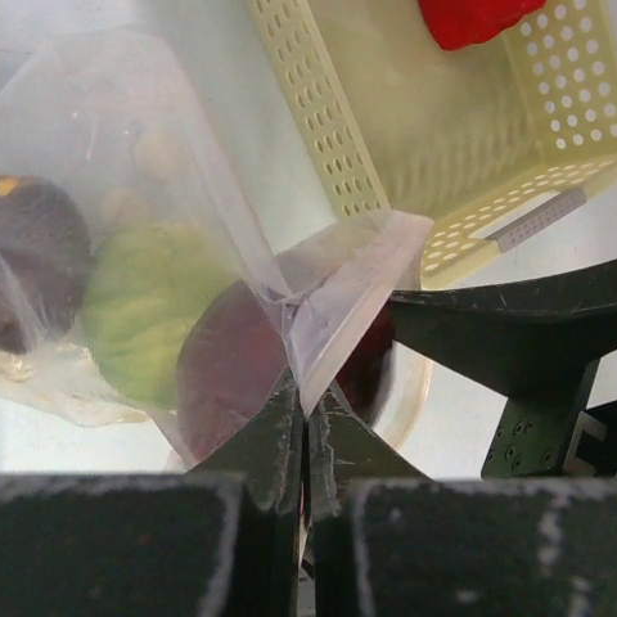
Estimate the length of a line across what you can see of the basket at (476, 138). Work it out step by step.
Real size ≈ 21.5 cm
Opposite edges: (312, 158), (612, 34)
Size in pixels = √((612 - 312)² + (158 - 34)²) = 325 px
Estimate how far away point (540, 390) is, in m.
0.204
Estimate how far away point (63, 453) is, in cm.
33.0
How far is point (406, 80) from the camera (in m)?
0.393
